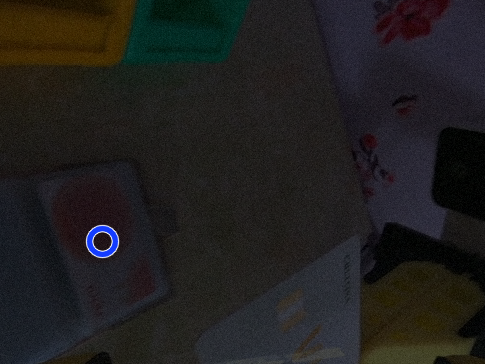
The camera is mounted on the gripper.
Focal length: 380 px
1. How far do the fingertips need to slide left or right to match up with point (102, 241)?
Seen from the wrist camera, point (102, 241) is offset from the fingertips by 10 centimeters left.
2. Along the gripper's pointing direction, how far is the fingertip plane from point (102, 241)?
Only counting the approach direction, point (102, 241) is forward of the fingertip plane by 13 centimeters.
